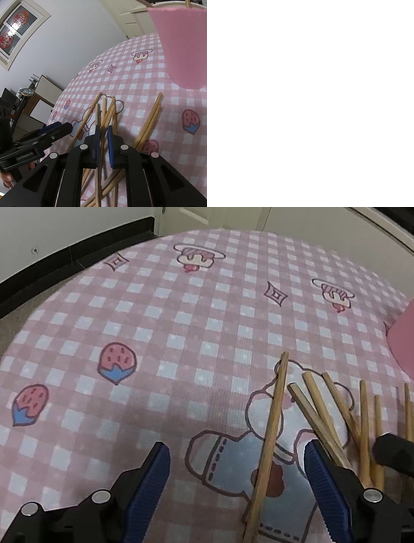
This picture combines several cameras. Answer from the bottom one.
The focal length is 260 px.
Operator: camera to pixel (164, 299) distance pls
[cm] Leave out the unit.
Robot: 20.2
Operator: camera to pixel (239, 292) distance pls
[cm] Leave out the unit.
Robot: 22.1
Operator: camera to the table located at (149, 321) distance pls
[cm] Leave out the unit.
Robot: 18.8
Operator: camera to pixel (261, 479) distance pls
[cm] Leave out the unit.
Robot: 13.4
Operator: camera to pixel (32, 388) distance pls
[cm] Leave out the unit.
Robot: 14.4
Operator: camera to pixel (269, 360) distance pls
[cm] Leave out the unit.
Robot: 18.4
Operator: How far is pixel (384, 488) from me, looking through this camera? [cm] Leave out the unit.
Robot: 13.7
